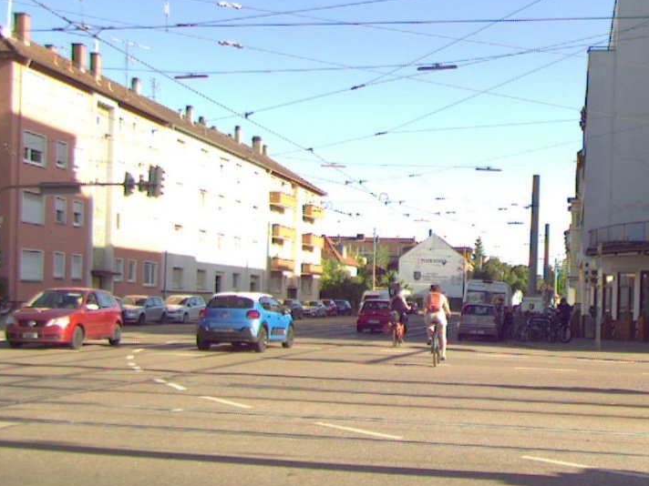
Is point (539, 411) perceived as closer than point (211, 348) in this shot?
Yes

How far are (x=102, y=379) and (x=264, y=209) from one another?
6088 cm

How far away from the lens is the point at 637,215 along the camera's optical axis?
4008 cm

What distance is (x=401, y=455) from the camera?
7.54 metres

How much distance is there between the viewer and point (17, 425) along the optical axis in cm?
894

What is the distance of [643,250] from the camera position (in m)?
39.3

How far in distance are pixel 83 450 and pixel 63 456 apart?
206mm

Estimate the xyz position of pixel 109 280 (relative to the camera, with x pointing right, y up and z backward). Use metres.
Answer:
(-12.20, -2.22, -54.33)

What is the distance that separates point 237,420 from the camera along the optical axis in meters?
9.38

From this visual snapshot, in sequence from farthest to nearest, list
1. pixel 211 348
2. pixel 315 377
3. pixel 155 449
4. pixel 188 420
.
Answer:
pixel 211 348
pixel 315 377
pixel 188 420
pixel 155 449

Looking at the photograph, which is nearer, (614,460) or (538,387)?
(614,460)

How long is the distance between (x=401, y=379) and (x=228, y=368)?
3100 mm

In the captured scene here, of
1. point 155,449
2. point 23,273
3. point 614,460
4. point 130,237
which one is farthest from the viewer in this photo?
point 130,237

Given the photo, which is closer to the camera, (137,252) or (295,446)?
(295,446)

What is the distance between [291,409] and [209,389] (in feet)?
6.09

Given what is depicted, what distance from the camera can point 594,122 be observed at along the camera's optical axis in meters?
41.1

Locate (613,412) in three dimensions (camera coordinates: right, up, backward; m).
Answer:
(3.44, -1.94, -10.24)

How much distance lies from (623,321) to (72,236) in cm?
2972

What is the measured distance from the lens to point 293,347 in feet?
68.1

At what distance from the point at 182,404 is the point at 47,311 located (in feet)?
41.8

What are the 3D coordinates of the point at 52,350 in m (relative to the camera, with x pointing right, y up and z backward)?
(-5.18, -2.04, -18.23)

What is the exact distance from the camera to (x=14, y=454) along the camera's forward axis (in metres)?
7.44

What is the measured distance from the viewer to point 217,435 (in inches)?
331
